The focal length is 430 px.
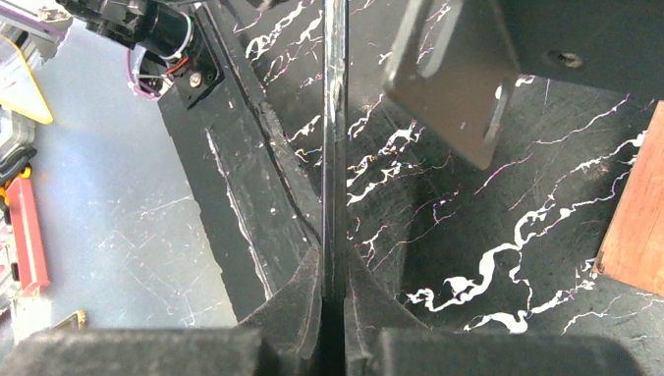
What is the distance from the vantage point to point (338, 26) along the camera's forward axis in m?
0.093

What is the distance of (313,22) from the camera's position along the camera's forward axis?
0.467 metres

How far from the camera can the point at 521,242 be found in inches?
12.71

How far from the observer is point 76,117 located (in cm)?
70.6

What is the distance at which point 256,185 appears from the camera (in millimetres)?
475

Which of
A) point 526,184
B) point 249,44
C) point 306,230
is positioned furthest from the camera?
point 249,44

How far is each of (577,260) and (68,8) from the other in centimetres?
53.0

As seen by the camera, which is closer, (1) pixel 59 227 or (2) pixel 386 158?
(2) pixel 386 158

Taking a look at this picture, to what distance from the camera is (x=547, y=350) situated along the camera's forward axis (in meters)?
0.033

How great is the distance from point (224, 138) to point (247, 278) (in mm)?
169

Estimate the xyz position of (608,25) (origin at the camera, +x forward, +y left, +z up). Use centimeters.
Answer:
(5.3, -3.5, 2.0)

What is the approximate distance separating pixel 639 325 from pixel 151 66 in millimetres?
624

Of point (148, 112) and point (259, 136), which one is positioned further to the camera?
point (148, 112)

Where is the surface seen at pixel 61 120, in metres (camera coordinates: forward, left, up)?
(0.731, 0.461, 0.115)

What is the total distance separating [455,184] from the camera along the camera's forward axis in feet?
1.172

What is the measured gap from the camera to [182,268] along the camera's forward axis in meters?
0.516

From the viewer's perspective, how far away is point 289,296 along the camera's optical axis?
0.097 m

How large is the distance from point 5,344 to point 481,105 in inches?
36.85

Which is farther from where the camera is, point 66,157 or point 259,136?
point 66,157

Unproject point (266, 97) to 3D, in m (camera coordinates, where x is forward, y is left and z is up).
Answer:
(0.487, 0.074, 0.102)

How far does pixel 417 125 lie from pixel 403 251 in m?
0.114

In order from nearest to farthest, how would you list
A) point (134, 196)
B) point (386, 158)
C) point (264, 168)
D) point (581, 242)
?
1. point (581, 242)
2. point (386, 158)
3. point (264, 168)
4. point (134, 196)

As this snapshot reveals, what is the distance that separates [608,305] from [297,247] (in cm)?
27.2
